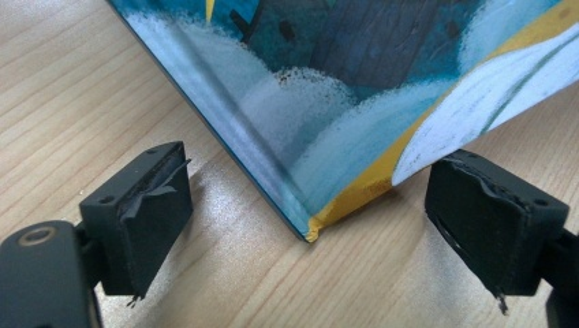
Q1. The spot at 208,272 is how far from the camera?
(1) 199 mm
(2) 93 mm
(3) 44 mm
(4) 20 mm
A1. (2) 93 mm

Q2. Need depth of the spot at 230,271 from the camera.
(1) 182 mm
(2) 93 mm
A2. (2) 93 mm

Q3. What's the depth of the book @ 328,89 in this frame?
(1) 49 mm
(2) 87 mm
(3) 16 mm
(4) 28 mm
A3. (2) 87 mm

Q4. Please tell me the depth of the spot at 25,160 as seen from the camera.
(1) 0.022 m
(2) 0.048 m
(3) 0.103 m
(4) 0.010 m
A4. (3) 0.103 m

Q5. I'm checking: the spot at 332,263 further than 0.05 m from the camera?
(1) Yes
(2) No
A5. (1) Yes

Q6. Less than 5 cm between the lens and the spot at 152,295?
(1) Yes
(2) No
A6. (2) No

